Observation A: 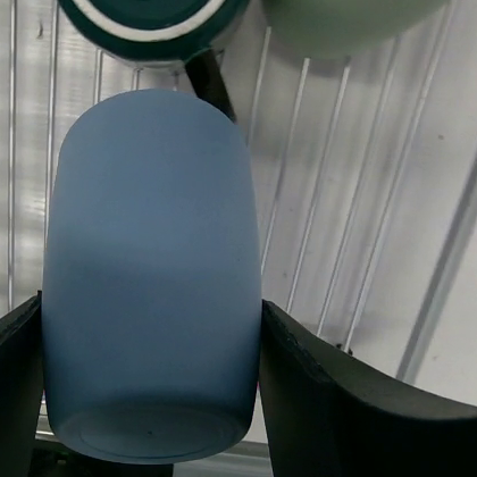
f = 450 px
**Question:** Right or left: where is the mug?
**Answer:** left

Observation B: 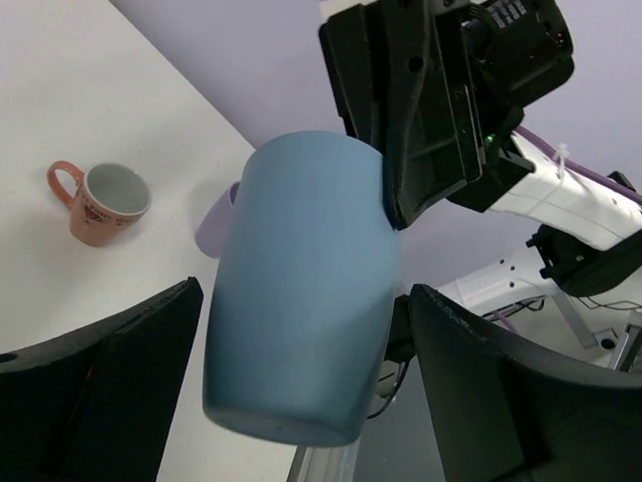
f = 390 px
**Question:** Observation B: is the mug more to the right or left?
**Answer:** left

